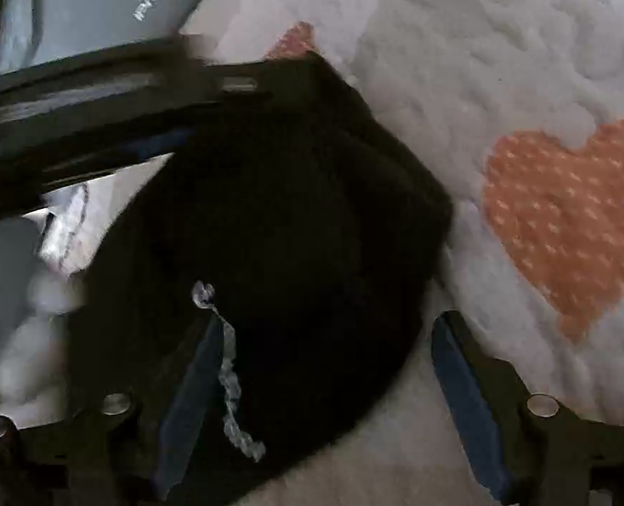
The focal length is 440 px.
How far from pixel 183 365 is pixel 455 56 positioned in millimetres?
125

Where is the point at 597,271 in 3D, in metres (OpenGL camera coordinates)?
(0.066, -0.006, -0.086)

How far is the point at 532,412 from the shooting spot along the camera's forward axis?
72mm

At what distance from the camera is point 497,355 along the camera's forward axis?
101 millimetres

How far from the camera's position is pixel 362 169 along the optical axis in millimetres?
121

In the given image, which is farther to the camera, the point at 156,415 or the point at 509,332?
the point at 509,332

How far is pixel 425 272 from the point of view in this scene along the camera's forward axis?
0.391ft

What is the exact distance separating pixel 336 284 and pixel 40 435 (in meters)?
0.080

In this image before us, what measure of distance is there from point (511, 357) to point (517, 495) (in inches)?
1.61

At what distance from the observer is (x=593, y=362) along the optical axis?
82mm

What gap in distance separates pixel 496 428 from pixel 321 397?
6.1 centimetres

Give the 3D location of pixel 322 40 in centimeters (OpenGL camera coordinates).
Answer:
(0.5, 10.1, -19.2)

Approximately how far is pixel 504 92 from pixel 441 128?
24mm

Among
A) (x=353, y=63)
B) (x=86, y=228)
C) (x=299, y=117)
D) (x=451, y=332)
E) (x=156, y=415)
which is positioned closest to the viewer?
(x=156, y=415)

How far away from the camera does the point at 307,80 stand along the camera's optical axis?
0.439 ft

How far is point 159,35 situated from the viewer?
351mm

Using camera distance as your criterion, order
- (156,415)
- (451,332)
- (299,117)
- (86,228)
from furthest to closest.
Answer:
(86,228) > (299,117) > (451,332) > (156,415)

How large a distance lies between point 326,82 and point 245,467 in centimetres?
13.4

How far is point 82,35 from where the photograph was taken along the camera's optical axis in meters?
0.357

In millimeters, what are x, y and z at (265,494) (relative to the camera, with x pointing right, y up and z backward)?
(-17, -86, -139)

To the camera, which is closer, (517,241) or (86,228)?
(517,241)

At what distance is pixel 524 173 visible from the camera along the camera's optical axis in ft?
0.347
